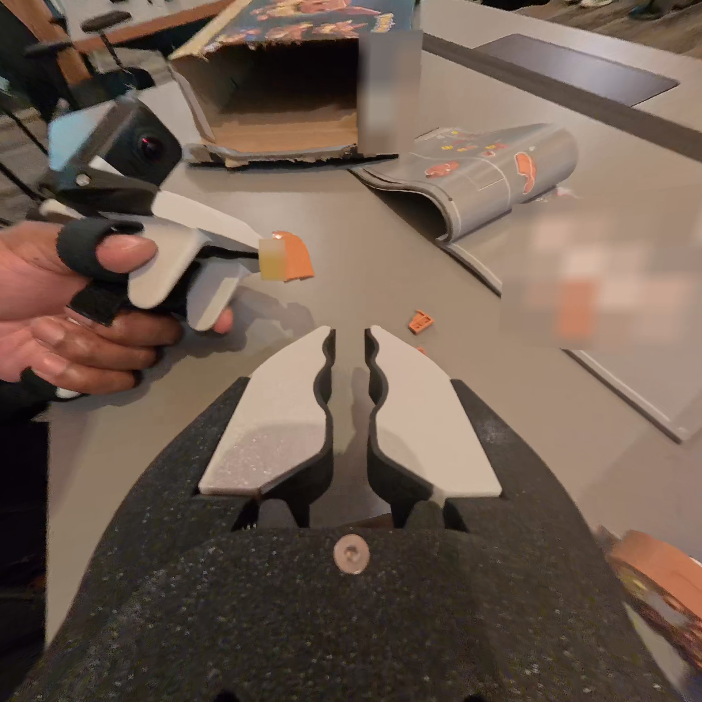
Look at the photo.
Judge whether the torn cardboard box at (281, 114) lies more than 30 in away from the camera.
Nope.

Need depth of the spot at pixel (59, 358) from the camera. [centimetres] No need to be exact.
16 cm, roughly.

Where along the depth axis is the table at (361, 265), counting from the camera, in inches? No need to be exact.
About 10 in.

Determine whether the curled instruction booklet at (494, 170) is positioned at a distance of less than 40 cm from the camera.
Yep.

